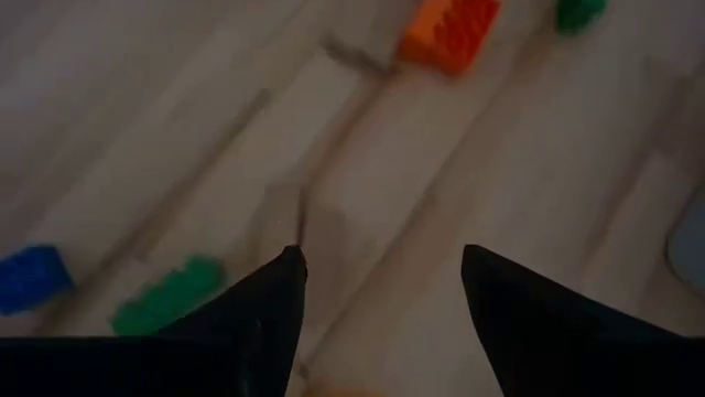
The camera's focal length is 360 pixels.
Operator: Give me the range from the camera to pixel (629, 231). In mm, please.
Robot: About 287 mm.
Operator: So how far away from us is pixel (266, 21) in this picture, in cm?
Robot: 28.0 cm.
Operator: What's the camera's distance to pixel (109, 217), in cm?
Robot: It's about 24.9 cm away.
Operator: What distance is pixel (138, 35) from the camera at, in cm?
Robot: 26.8 cm.
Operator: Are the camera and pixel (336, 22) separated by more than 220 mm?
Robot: yes
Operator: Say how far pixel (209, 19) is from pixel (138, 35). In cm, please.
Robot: Around 5.5 cm, point to point.
